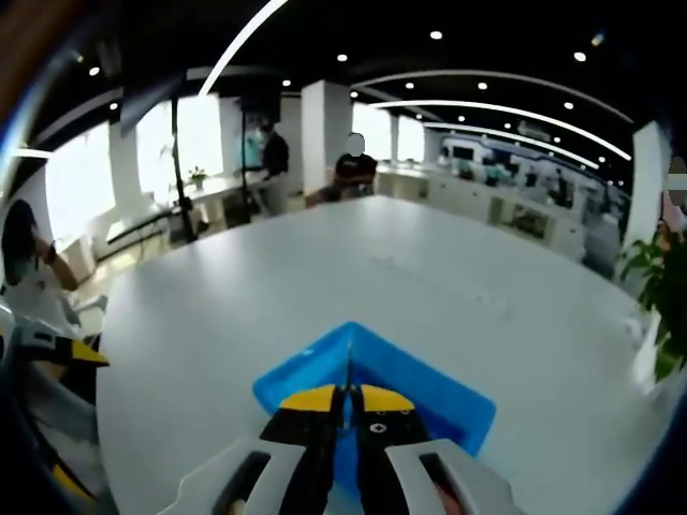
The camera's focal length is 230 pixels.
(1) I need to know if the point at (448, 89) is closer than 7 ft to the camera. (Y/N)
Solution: N.
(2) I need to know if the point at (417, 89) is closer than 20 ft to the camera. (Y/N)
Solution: Y.
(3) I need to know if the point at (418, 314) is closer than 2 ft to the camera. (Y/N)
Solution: Y.
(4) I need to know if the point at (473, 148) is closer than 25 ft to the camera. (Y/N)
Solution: Y.
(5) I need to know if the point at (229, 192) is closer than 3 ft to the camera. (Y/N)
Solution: N.
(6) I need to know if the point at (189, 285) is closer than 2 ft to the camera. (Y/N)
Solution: Y.
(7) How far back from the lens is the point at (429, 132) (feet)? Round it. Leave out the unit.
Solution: 15
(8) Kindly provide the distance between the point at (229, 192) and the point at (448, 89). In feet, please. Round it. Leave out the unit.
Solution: 13
